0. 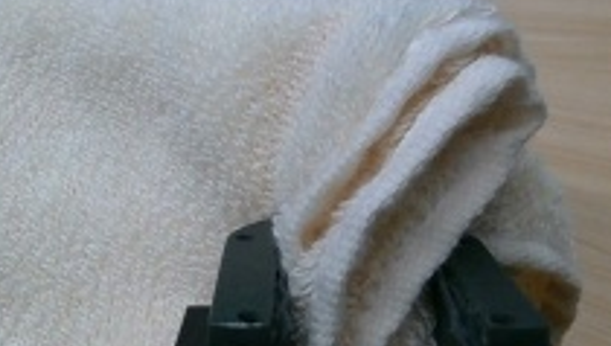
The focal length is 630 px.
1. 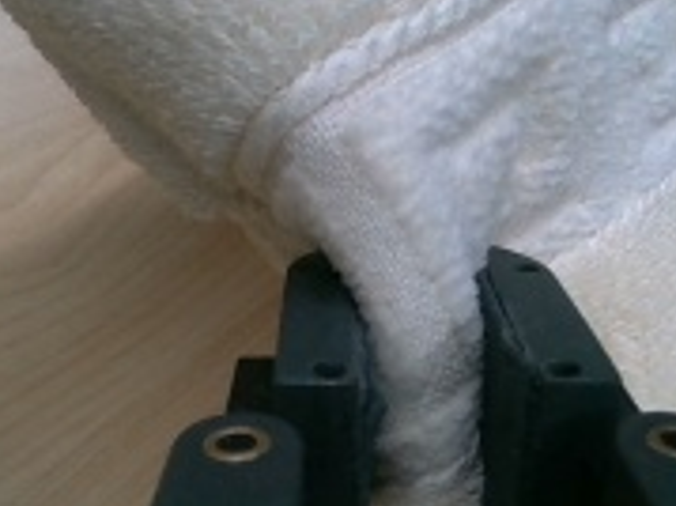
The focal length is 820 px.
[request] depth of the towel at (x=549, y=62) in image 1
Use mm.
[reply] 116
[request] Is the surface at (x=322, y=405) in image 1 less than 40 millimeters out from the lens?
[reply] no
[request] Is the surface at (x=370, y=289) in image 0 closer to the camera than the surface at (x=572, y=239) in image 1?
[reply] yes
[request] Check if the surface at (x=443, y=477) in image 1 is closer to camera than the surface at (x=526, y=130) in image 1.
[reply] yes
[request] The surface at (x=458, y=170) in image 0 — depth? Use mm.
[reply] 80
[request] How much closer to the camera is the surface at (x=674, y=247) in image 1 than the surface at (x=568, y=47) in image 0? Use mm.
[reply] 235
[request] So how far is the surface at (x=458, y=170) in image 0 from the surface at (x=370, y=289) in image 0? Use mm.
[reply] 19
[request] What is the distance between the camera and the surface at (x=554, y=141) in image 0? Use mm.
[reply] 314
